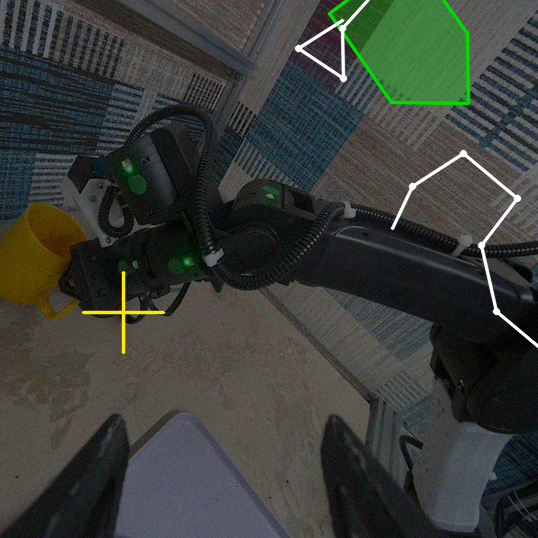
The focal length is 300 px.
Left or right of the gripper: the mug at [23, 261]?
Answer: left
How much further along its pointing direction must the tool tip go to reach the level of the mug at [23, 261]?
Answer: around 228 mm
